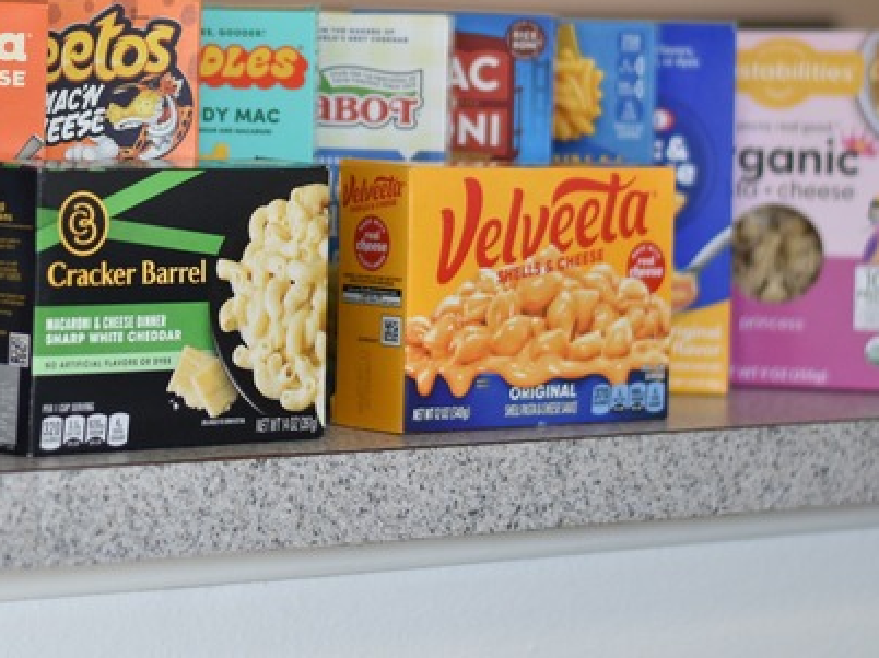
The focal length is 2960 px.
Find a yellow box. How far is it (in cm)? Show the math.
Location: (501, 296)
Opposite edges: (340, 309), (667, 283)
Apparent span = √((667 − 340)² + (309 − 283)²) = 328 px
Real span ≈ 13.6 cm
Depth = focal length × real span ÷ apparent span = 2960 × 13.6 ÷ 328 = 122.7 cm
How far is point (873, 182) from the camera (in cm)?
136.9
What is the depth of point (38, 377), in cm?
112.8
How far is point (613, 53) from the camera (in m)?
1.345
